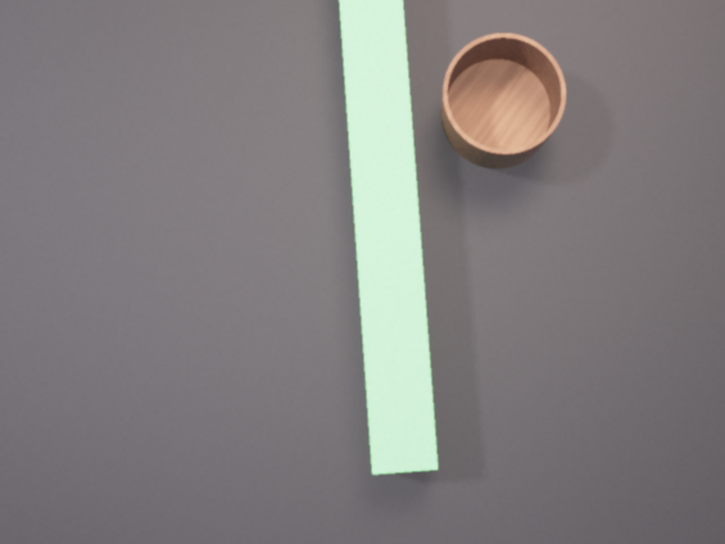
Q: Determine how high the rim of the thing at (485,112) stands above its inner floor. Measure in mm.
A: 19
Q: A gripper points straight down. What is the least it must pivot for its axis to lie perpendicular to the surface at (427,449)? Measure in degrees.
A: 0
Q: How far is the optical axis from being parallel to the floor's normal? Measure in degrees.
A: 5
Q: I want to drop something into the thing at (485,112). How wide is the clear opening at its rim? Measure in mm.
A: 30
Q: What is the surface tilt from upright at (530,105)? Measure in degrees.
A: 90
